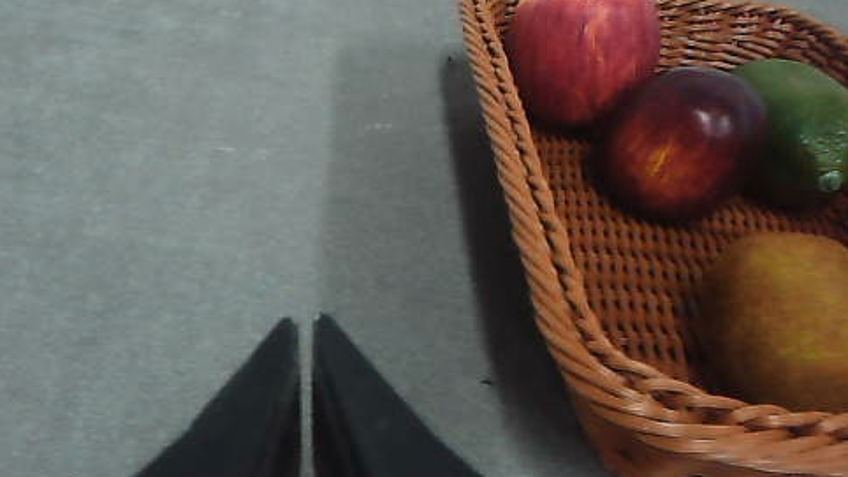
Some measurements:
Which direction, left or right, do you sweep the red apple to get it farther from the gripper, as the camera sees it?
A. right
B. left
A

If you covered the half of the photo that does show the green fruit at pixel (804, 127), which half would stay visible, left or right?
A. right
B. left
B

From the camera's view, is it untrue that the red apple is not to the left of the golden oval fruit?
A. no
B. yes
B

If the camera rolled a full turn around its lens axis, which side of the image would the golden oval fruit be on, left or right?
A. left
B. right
B

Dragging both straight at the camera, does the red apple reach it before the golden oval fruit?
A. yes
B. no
B

